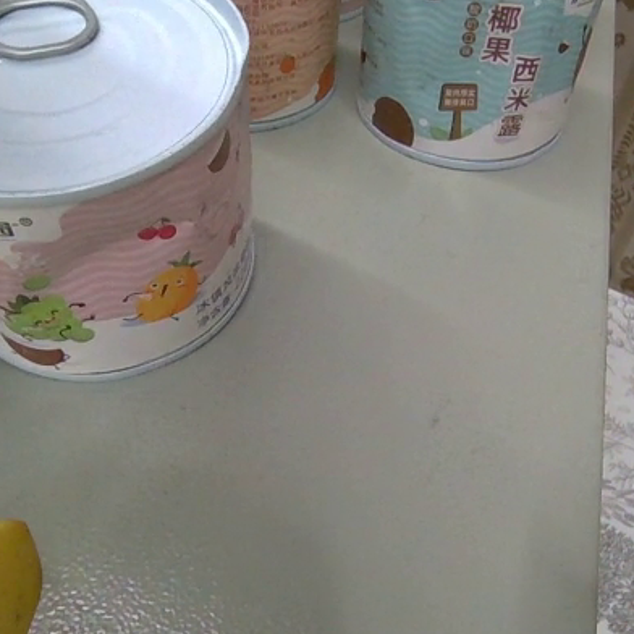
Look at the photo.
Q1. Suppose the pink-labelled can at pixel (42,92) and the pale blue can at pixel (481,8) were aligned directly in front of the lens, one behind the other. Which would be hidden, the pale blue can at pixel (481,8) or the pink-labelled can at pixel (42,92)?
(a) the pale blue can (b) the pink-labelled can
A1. (a) the pale blue can

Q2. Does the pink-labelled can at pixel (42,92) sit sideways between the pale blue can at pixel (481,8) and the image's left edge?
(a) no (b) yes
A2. (b) yes

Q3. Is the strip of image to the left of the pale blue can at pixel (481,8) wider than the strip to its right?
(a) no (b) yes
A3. (b) yes

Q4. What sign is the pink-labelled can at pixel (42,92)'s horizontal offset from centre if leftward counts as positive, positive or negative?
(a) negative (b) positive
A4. (b) positive

